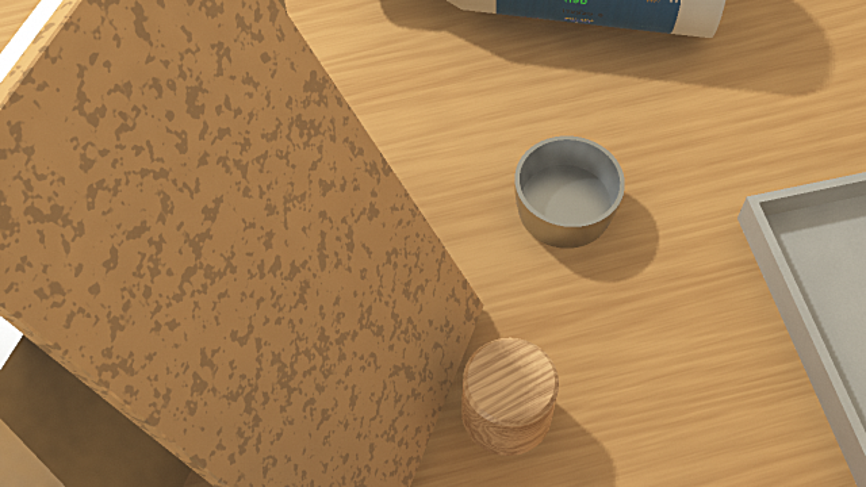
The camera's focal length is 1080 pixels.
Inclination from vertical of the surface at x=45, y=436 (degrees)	0°
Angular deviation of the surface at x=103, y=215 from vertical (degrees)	25°
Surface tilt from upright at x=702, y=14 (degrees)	4°
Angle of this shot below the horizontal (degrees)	59°
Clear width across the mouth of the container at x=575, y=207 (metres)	0.033 m
